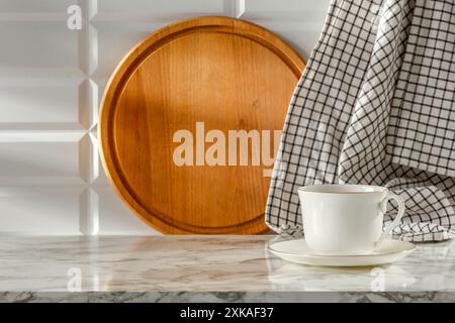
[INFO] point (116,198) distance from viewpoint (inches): 59
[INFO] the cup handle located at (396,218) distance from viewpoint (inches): 48
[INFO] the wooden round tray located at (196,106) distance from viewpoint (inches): 59
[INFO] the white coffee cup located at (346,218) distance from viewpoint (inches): 46
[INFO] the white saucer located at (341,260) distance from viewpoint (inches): 45
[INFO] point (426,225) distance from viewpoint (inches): 52
